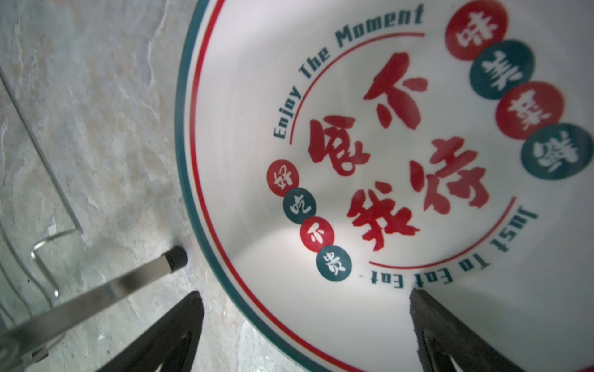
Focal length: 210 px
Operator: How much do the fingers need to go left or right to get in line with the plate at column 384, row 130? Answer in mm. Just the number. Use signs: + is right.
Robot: 36
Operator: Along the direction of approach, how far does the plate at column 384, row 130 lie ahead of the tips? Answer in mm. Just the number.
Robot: 29
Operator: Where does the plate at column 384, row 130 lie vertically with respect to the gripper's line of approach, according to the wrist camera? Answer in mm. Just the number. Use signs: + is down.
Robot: -65
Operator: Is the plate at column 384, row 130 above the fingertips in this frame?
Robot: yes
